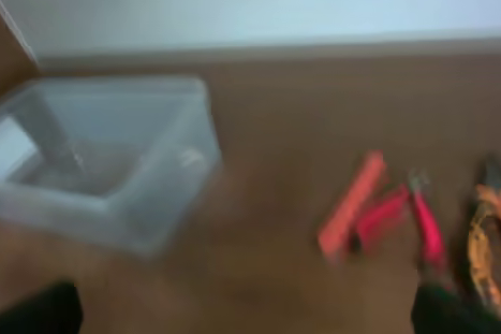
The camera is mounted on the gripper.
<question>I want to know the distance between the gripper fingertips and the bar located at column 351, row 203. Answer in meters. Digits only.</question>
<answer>0.250</answer>
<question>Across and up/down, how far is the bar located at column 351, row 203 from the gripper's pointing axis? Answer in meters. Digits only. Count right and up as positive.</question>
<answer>(0.100, -0.092)</answer>
